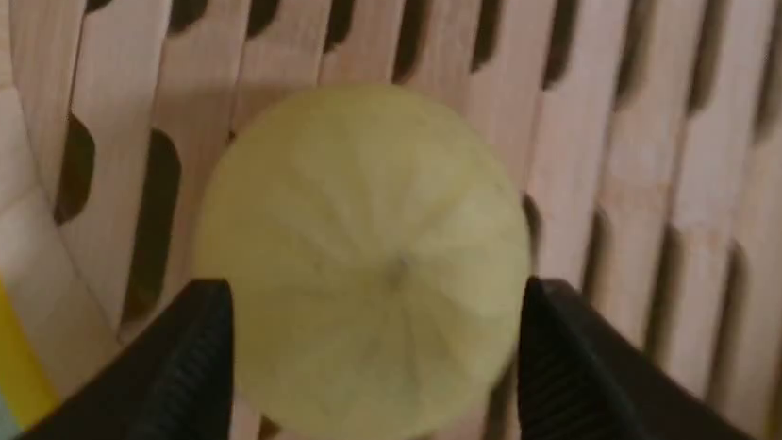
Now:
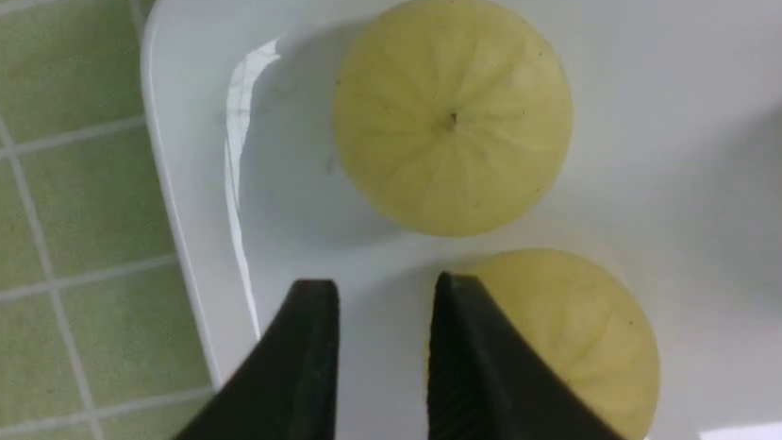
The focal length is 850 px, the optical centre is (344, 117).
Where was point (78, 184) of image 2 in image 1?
out of view
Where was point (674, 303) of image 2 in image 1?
out of view
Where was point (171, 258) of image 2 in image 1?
out of view
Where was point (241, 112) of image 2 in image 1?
out of view
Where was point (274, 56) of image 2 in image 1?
out of view
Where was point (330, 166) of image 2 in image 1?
out of view
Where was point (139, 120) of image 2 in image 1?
out of view
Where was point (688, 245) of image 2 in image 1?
out of view
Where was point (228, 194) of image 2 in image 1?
out of view
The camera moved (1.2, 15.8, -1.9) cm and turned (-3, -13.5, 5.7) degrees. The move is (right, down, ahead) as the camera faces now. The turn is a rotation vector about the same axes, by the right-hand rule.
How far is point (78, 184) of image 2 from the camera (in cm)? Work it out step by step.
Match in image 1: out of view, so can't triangulate
Depth ≈ 24.4 cm
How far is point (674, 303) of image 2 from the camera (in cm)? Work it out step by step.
Match in image 1: out of view, so can't triangulate
Depth ≈ 21.8 cm
